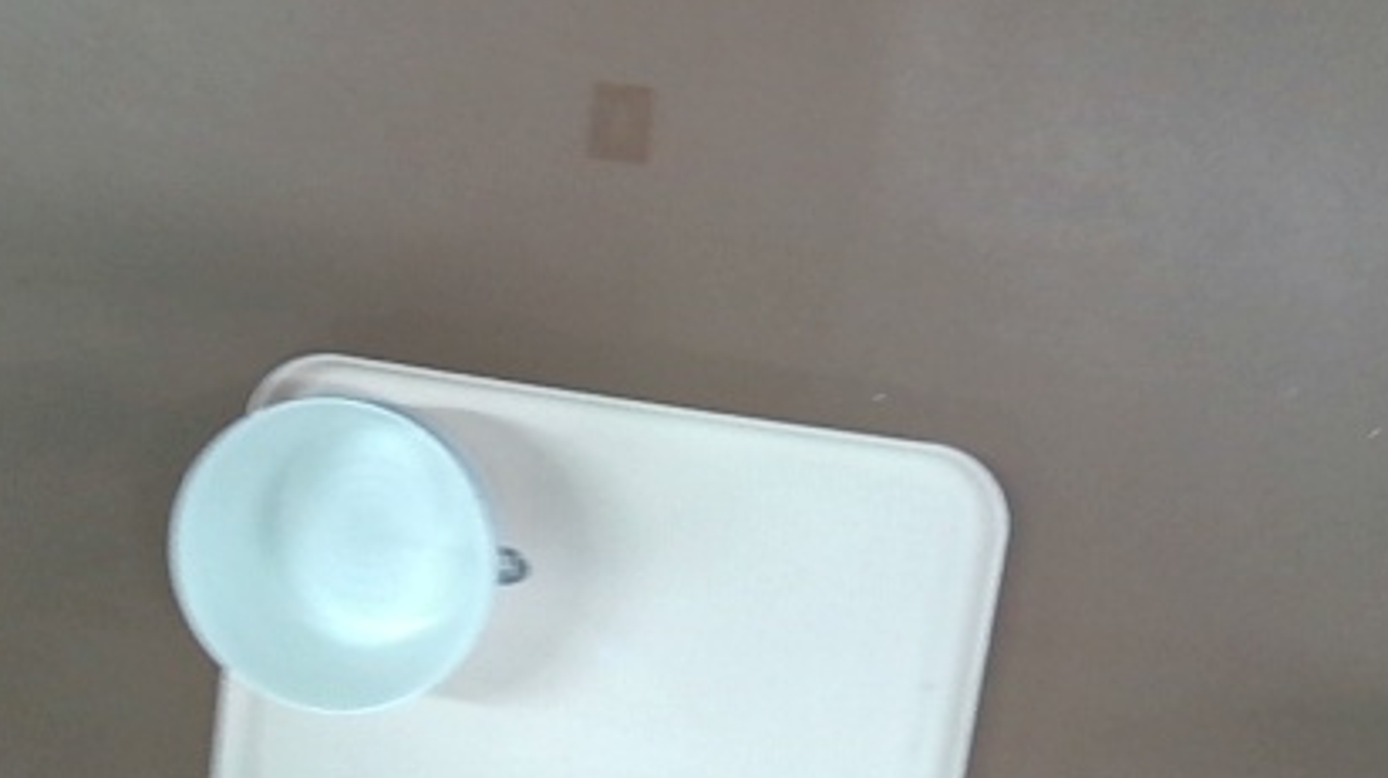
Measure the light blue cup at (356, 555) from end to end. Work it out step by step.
True span ≈ 12.1 cm
Edge pixels: (170, 555), (496, 555)
Apparent span = 496 - 170 = 326 px
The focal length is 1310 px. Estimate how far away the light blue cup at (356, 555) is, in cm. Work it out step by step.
Depth = focal length · true span / apparent span = 1310 · 12.1 / 326 = 48.6 cm
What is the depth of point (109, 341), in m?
0.529
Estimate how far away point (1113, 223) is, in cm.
51.3
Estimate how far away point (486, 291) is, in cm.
52.3
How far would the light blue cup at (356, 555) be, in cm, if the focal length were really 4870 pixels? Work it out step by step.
Depth = focal length · true span / apparent span = 4870 · 12.1 / 326 = 180.8 cm
